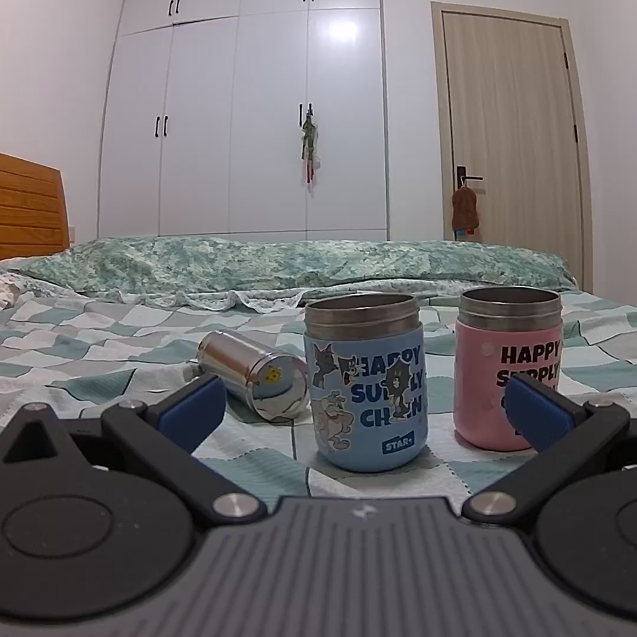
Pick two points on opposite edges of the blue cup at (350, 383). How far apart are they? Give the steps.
Real size ≈ 7.6 cm
Edges: (309, 387), (424, 378)
Size in pixels = √((424 - 309)² + (387 - 378)²) = 115 px
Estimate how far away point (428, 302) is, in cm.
106.2
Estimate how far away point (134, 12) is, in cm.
223.2
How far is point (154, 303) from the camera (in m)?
0.986
